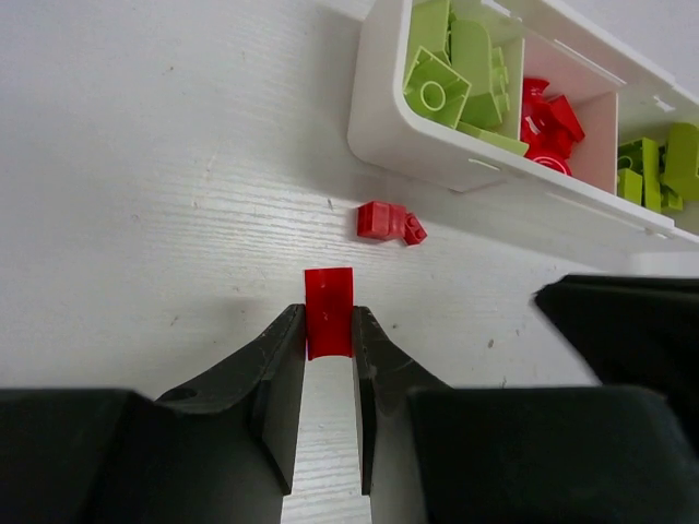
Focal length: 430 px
Pixel column 139, row 72 to the flat red brick at column 329, row 311, how far, in meters? Just the number.
Answer: 0.132
Pixel column 179, row 266 to pixel column 428, row 325, how far, in meters? Just the number.
Answer: 0.134
Pixel column 161, row 194 to pixel column 647, row 188, how far, in meters? Just the number.
Answer: 0.306
Pixel column 250, row 306 to pixel column 375, row 209, how far, in meters? Just the number.
Answer: 0.076
Seen from the camera, which is farther off, pixel column 250, row 306 or the flat red brick at column 329, row 311?
Answer: pixel column 250, row 306
Which lies at a shorter distance from the camera: pixel column 179, row 266 or pixel column 428, row 325?
Answer: pixel column 179, row 266
